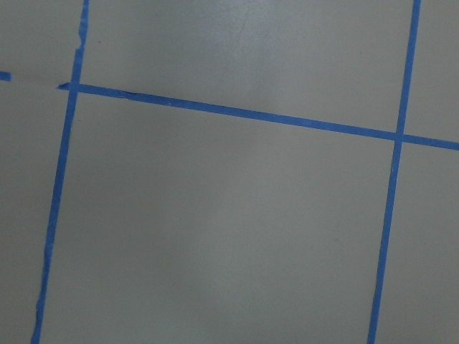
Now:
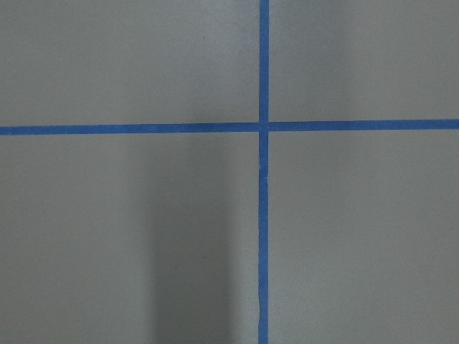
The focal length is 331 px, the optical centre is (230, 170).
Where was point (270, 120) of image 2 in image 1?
[404, 132]
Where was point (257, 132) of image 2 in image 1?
[392, 141]
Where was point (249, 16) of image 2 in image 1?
[399, 43]
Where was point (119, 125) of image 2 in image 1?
[278, 115]
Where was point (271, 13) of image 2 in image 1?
[416, 45]
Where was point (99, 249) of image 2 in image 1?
[244, 223]
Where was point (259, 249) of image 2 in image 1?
[381, 237]
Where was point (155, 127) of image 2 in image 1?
[310, 122]
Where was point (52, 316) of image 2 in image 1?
[191, 280]
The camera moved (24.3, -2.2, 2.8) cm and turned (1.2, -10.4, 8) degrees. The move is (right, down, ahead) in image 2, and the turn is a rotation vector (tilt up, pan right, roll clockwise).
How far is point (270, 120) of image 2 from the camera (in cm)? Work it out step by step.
Match in image 1: (404, 132)
Lens distortion: small
With the camera's turn undone = (404, 132) rotated by (-1.2, 10.4, -8) degrees = (481, 104)
Shift in x = 481 − 270 = 211 px
Pixels from centre = 481 − 230 = 251 px
Depth = (focal length × move right − pixels from centre × move ahead) / shift = (331 × 24.3 − 251 × 2.8) / 211 = (8043.3 − 702.8) / 211 = 7340.5 / 211 = 34.8 cm
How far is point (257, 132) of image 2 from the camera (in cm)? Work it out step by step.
Match in image 1: (392, 141)
Lens distortion: small
With the camera's turn undone = (392, 141) rotated by (-1.2, 10.4, -8) degrees = (468, 116)
Shift in x = 468 − 257 = 211 px
Pixels from centre = 468 − 230 = 238 px
Depth = (focal length × move right − pixels from centre × move ahead) / shift = (331 × 24.3 − 238 × 2.8) / 211 = (8043.3 − 666.4) / 211 = 7376.9 / 211 = 35.0 cm
